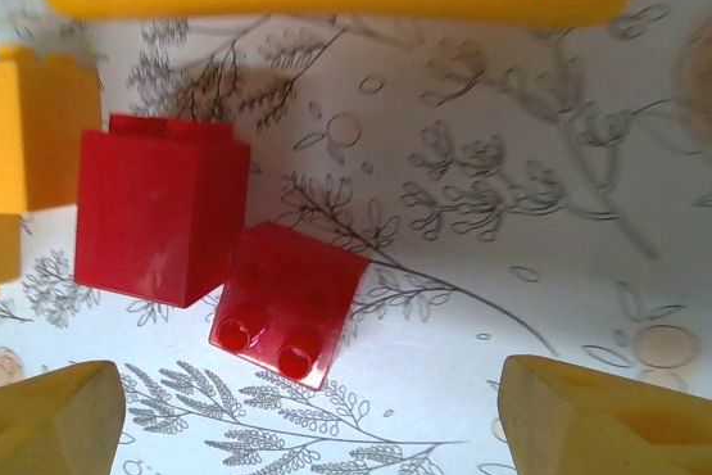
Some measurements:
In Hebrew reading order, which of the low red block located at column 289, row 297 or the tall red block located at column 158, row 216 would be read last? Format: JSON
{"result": "the tall red block"}
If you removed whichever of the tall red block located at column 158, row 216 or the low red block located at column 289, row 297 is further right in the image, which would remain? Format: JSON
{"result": "the tall red block"}
